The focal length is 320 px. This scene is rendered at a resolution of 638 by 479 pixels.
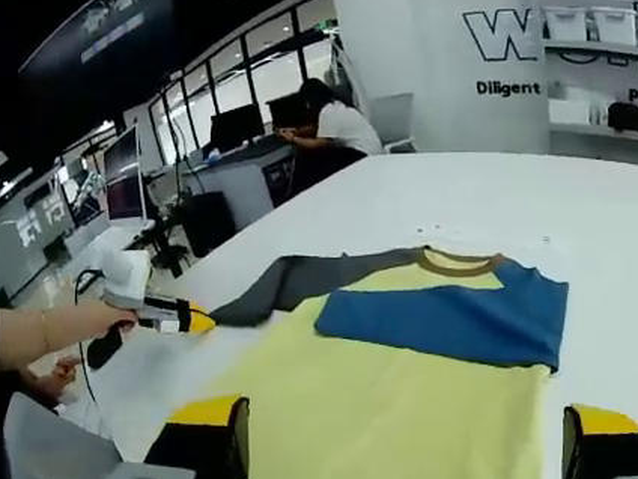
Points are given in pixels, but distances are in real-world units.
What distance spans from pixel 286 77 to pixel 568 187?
153.68 inches

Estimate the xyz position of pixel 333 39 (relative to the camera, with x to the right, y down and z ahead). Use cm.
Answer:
(1.9, -170.4, 234.4)

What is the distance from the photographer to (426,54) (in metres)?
2.248

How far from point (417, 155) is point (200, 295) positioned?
0.855 meters

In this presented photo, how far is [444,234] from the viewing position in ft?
1.710

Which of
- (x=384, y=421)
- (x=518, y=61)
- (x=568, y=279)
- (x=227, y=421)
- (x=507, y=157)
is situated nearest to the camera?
(x=227, y=421)

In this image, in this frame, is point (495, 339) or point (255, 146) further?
point (255, 146)

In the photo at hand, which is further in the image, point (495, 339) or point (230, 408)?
point (495, 339)

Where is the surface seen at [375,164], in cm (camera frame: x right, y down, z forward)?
(19.1, -26.4, 108.6)

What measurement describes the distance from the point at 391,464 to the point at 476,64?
2.720m

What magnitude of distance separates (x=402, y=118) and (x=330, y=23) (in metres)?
2.009

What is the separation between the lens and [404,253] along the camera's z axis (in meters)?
0.495

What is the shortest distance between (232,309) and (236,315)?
0.023m

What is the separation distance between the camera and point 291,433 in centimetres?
26.8

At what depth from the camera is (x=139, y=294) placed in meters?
0.375

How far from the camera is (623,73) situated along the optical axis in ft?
4.214

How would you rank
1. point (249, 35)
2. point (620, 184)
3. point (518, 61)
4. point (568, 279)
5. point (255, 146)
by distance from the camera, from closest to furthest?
point (568, 279)
point (620, 184)
point (518, 61)
point (255, 146)
point (249, 35)

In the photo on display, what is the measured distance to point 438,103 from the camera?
2.401 metres

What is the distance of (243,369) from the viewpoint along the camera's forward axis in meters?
0.368

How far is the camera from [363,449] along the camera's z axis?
0.231 m

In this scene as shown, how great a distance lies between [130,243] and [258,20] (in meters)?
4.096

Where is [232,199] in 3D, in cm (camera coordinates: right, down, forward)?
(-72.0, -32.7, 253.6)

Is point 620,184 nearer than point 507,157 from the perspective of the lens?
Yes
